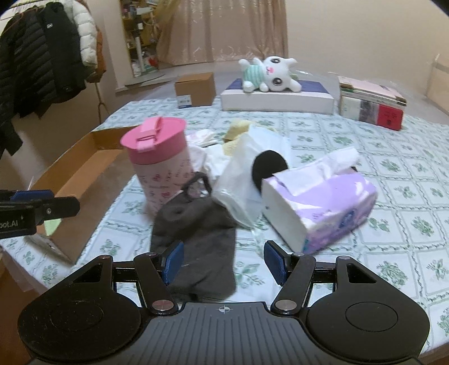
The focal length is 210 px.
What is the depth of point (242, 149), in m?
0.339
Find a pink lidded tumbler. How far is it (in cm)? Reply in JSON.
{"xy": [160, 163], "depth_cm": 25.2}
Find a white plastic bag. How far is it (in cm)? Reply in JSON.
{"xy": [244, 174], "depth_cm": 30.9}
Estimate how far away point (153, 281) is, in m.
0.069
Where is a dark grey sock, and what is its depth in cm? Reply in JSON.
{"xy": [196, 233], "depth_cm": 27.6}
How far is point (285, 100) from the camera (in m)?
0.573
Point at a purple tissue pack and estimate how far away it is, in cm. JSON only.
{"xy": [317, 202], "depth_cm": 21.5}
